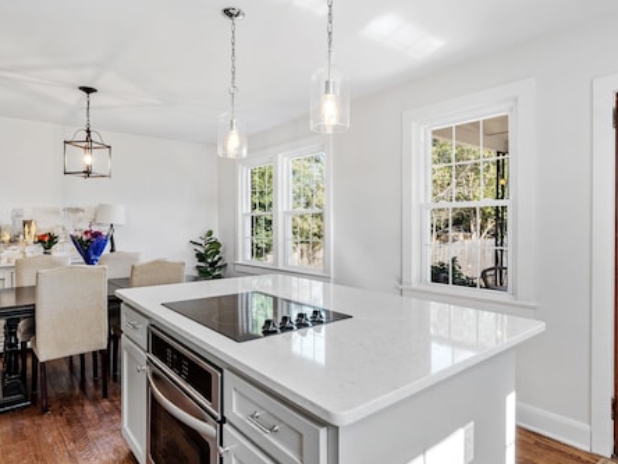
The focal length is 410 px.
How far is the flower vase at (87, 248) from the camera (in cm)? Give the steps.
Endpoints: (70, 238), (109, 238)
True span ≈ 35.2 cm
Span in the image = 109 − 70 = 39 px
Distance from the camera = focal length × true span / span in the image = 410 × 35.2 / 39 = 370.1 cm
